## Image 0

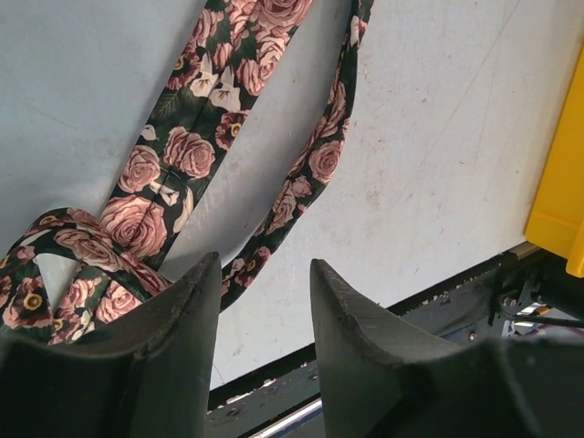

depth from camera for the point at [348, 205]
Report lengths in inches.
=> Somewhere near 10.3in.
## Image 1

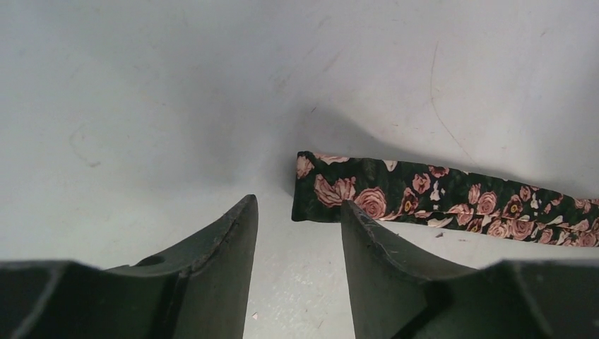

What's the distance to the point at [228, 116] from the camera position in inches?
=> It's about 5.9in away.
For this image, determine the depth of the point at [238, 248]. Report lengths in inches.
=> I'd estimate 4.1in.
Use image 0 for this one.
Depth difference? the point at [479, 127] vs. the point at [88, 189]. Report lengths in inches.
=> That's about 5.8in.
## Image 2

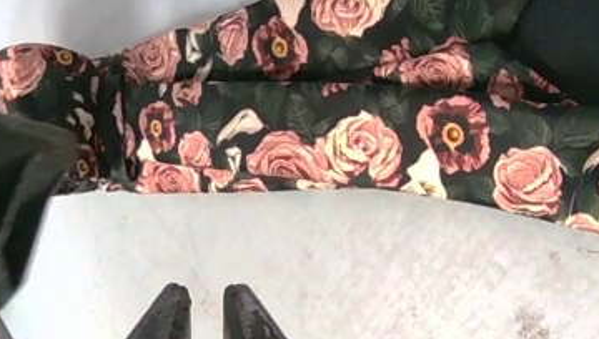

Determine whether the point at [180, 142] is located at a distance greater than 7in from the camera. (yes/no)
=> yes
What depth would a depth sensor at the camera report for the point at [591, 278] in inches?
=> It's roughly 8.0in from the lens.
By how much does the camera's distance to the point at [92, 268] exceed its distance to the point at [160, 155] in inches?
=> Around 2.7in, I think.
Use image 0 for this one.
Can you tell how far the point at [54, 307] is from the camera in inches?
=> That's 6.6in.
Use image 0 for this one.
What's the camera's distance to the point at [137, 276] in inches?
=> Depth: 5.9in.
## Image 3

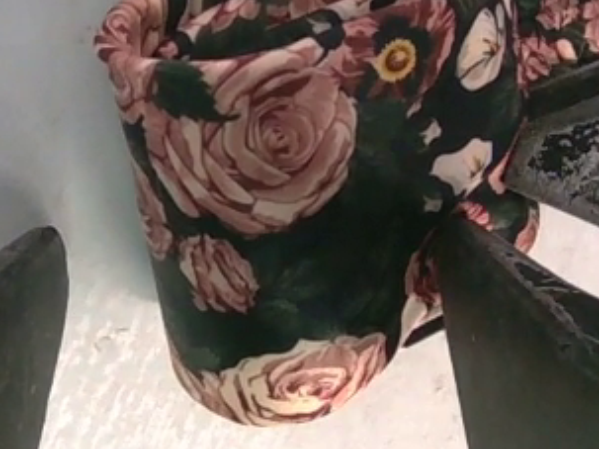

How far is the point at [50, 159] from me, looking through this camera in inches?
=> Approximately 5.7in.
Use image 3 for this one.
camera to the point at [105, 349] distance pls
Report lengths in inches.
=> It's 6.5in away.
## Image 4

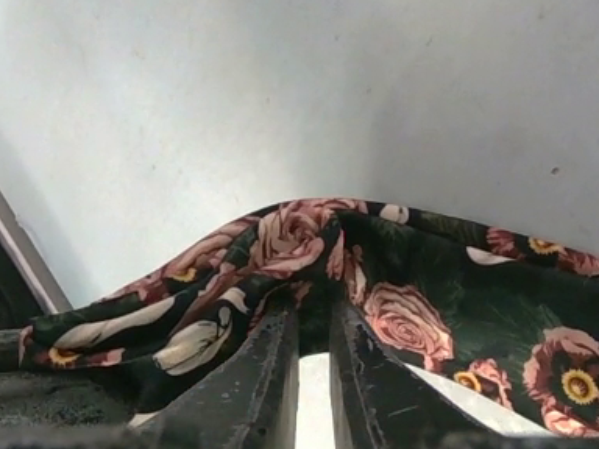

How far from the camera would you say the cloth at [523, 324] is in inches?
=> I'd estimate 5.1in.
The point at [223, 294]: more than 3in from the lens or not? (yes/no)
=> yes
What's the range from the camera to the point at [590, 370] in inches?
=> It's 4.8in away.
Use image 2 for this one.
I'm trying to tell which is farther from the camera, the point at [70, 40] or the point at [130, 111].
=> Looks like the point at [70, 40].
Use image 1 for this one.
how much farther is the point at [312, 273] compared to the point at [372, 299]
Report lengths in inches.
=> My estimate is 4.5in.
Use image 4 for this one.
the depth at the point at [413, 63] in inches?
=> Roughly 5.5in.
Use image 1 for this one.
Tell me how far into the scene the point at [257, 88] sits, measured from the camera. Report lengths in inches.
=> About 6.0in.
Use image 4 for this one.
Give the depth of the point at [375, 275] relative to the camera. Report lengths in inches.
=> About 5.8in from the camera.
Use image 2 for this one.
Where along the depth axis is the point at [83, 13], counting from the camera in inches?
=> Around 13.6in.
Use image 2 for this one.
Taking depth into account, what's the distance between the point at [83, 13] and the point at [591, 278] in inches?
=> Estimated: 10.0in.
